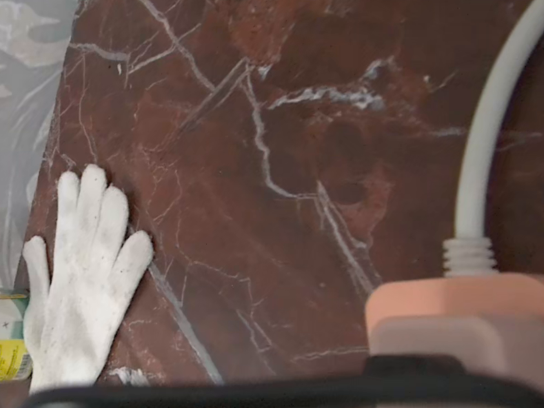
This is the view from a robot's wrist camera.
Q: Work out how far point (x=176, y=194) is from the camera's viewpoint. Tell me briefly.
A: Roughly 28.4cm from the viewpoint.
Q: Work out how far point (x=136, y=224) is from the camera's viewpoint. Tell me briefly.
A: Roughly 30.4cm from the viewpoint.
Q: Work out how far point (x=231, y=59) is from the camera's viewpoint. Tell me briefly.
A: Roughly 26.9cm from the viewpoint.
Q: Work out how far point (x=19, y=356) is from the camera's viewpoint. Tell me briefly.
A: Roughly 35.5cm from the viewpoint.
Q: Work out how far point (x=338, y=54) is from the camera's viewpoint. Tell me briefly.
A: Roughly 23.1cm from the viewpoint.
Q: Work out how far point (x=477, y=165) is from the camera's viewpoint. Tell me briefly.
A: Roughly 18.5cm from the viewpoint.
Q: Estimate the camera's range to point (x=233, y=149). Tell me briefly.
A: Its depth is about 26.0cm.
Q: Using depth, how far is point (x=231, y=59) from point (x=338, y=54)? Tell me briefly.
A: It's about 6.4cm.
